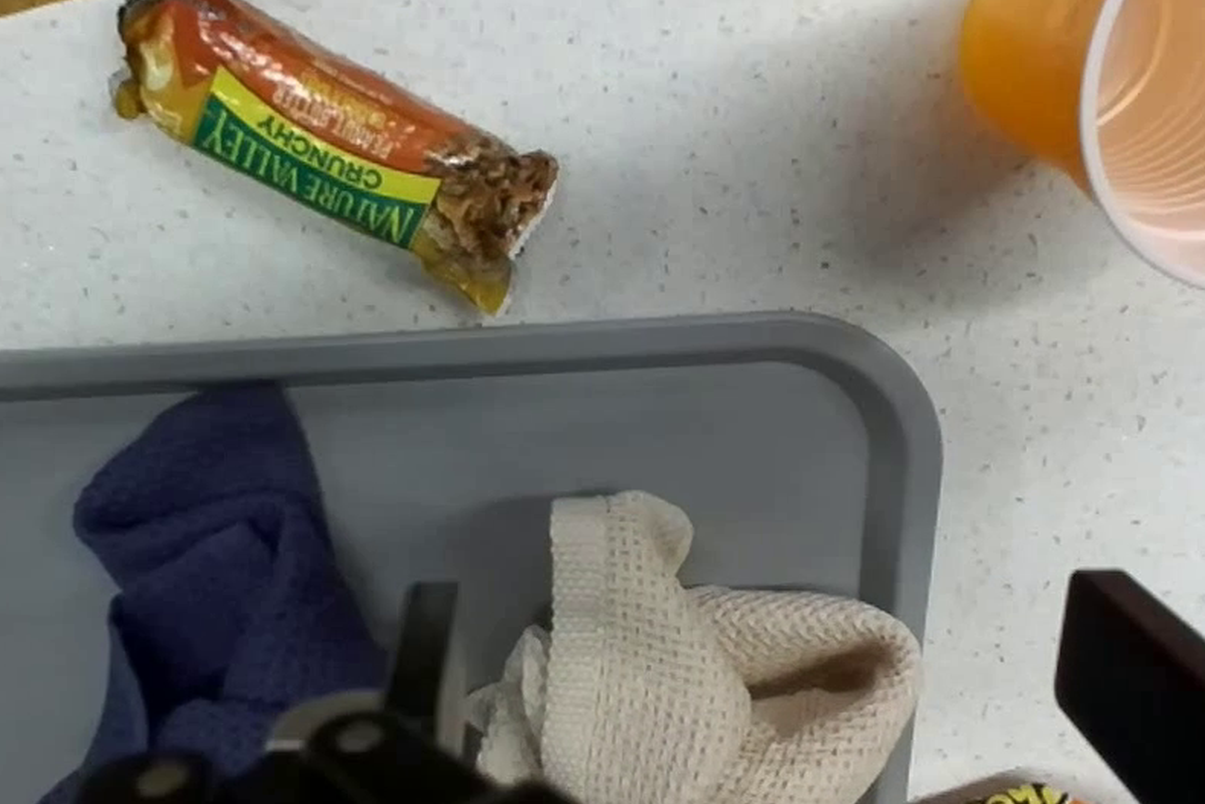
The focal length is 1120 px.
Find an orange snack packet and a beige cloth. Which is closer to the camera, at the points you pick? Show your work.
Orange snack packet: at (234, 83), depth ~ 30.6 cm
Beige cloth: at (708, 704), depth ~ 35.9 cm
Compare the depths: 30.6 < 35.9
Closer: orange snack packet
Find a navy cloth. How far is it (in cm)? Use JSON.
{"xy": [241, 639], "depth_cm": 35.2}
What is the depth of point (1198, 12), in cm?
31.7
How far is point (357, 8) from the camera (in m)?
0.322
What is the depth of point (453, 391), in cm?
36.6
